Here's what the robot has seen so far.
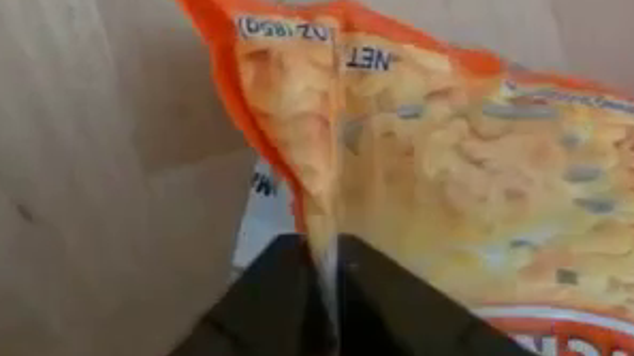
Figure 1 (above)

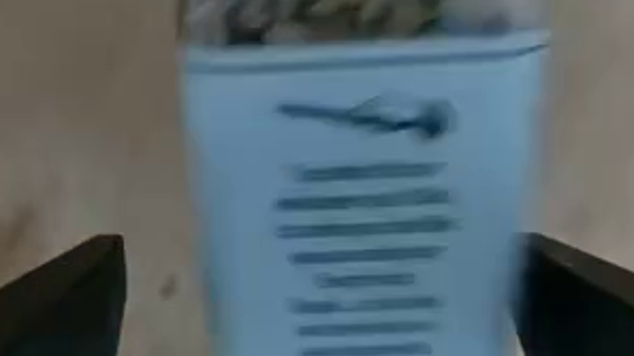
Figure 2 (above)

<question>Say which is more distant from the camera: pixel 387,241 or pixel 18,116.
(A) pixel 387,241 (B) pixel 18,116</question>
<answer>(B) pixel 18,116</answer>
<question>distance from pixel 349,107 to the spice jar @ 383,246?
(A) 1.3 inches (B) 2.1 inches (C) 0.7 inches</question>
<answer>(C) 0.7 inches</answer>
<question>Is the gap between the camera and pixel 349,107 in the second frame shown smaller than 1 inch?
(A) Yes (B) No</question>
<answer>(B) No</answer>
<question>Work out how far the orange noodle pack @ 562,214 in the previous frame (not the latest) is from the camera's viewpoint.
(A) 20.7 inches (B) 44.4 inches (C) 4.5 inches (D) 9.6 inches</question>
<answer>(C) 4.5 inches</answer>
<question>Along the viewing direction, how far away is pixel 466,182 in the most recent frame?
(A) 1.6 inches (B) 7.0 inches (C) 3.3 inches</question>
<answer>(C) 3.3 inches</answer>
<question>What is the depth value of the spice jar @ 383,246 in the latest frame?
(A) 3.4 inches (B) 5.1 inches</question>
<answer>(A) 3.4 inches</answer>
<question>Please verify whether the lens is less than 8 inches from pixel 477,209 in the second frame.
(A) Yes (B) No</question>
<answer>(A) Yes</answer>
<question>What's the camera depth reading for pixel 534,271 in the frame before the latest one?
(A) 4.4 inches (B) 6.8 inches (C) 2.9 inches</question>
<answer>(A) 4.4 inches</answer>
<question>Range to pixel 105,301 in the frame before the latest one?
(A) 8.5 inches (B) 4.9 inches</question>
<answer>(B) 4.9 inches</answer>
